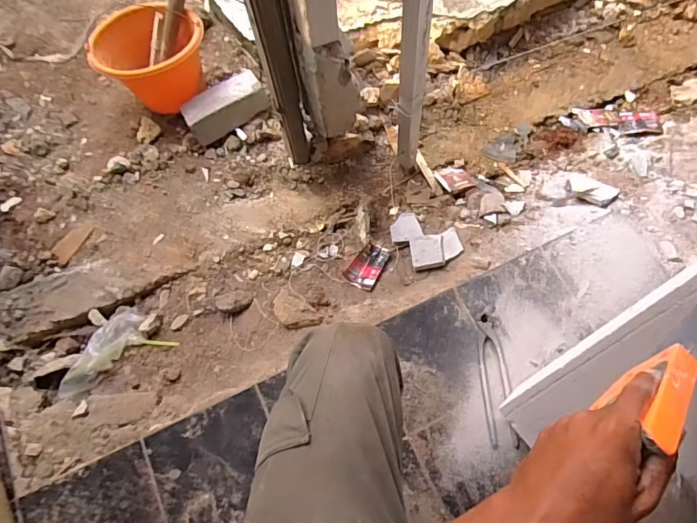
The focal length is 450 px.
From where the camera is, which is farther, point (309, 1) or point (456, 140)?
point (456, 140)

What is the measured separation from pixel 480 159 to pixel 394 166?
0.218m

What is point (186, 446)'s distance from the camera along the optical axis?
0.772 m

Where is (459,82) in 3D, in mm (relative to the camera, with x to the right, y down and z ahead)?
(297, -469, 1165)

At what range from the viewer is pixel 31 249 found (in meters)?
1.068

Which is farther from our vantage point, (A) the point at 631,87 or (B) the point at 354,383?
(A) the point at 631,87

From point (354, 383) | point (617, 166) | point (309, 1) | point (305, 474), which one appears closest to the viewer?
point (305, 474)

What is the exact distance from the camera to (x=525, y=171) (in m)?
1.082

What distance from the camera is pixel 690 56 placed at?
1.173 m

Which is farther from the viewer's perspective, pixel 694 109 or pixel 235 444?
pixel 694 109

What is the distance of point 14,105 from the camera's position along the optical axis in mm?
1215

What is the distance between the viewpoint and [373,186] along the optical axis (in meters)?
1.104

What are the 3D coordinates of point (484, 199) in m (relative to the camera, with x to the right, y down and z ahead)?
(0.319, -0.144, 1.022)

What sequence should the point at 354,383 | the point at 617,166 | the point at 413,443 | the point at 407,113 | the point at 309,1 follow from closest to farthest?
the point at 354,383, the point at 309,1, the point at 413,443, the point at 407,113, the point at 617,166

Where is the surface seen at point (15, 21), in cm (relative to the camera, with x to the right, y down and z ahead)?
(-89.6, -65.3, 133.3)

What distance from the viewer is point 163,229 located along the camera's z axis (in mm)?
1082

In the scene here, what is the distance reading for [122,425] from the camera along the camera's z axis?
84.0 centimetres

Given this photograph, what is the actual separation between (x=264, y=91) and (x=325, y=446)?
3.036 ft

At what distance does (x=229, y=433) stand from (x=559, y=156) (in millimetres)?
967

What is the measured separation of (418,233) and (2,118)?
105.1 centimetres

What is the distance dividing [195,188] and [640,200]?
1023 mm

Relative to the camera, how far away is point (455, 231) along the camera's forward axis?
3.245ft

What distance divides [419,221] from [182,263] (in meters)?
0.540
